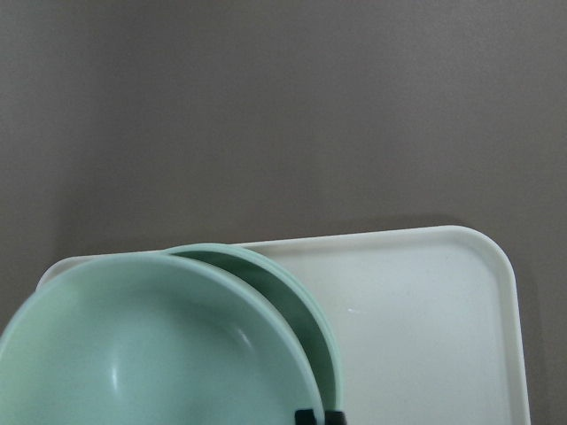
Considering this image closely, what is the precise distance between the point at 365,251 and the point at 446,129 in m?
0.089

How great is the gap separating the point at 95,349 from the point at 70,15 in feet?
0.783

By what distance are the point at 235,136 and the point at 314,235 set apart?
84 mm

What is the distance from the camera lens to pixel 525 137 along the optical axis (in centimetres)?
24.3

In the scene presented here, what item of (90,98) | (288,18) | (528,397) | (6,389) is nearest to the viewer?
(6,389)

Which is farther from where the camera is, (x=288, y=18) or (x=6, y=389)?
(x=288, y=18)

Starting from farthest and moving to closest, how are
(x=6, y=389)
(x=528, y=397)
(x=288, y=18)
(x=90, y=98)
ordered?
(x=90, y=98), (x=288, y=18), (x=528, y=397), (x=6, y=389)

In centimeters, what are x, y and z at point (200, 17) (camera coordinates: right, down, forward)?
(-5.7, -13.2, 27.9)

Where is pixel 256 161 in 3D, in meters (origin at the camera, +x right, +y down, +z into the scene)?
(-0.018, -0.033, 0.269)

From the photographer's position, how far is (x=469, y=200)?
0.809 feet

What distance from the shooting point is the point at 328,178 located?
26.1 centimetres

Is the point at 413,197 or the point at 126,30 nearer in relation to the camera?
the point at 413,197

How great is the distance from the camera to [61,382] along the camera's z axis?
7.71 inches

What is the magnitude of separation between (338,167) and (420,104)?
0.206 feet

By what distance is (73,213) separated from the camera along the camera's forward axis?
290 mm

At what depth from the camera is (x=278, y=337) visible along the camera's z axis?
0.673 feet

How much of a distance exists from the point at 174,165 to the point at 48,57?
129mm

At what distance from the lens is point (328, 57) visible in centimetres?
26.4

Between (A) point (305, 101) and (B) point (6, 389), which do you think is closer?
(B) point (6, 389)

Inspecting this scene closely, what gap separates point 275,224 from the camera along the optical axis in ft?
0.871

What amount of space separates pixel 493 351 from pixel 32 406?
0.245 m

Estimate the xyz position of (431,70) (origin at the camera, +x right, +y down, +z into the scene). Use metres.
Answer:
(0.090, -0.087, 0.253)

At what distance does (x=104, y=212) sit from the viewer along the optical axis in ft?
0.939
